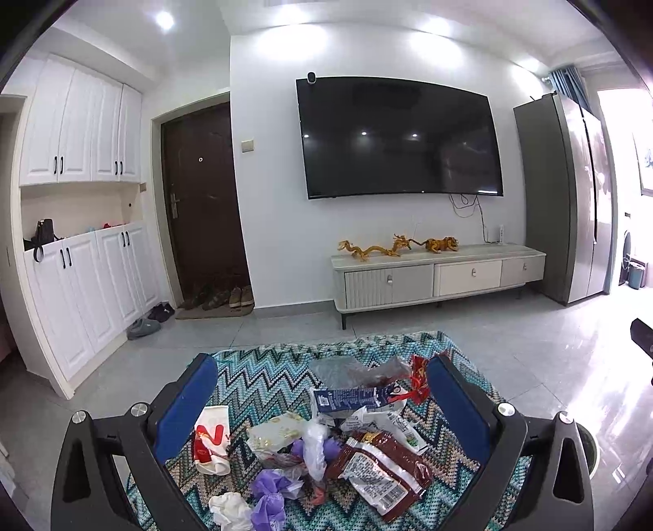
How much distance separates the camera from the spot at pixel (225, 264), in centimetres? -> Approximately 233.9 cm
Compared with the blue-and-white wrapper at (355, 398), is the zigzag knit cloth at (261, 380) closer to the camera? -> No
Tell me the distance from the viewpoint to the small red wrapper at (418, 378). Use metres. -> Approximately 0.387 m
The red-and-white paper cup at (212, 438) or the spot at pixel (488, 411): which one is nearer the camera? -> The spot at pixel (488, 411)
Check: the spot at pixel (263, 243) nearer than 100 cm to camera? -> No
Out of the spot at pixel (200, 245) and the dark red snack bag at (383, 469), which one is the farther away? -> The spot at pixel (200, 245)
